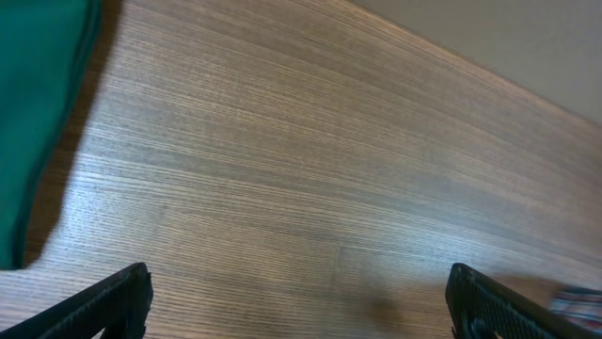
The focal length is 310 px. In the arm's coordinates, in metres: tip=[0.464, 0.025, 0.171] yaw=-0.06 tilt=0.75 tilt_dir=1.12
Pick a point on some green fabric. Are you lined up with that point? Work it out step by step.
Green fabric: pixel (49, 27)
Going straight down, the gripper lands at: (227, 253)
Offset right in the image ≈ -0.137 m
Offset up in the image ≈ 0.153 m
Image right, in the arm's axes = (cos(yaw), sin(yaw)) = (cos(-0.06), sin(-0.06)) = (0.998, -0.060)
Image up, in the arm's axes = (-sin(yaw), cos(yaw)) = (0.060, 0.998)
Move = offset right · image right + offset up · image up = -0.137 · (0.998, -0.060) + 0.153 · (0.060, 0.998) = (-0.128, 0.161) m
Goal = tip + move = (0.464, 0.025) + (-0.128, 0.161) = (0.336, 0.186) m
Length of the move = √((-0.128)² + 0.161²) = 0.206 m
Lined up (within 0.02 m)? 0.206 ≥ 0.02, so no
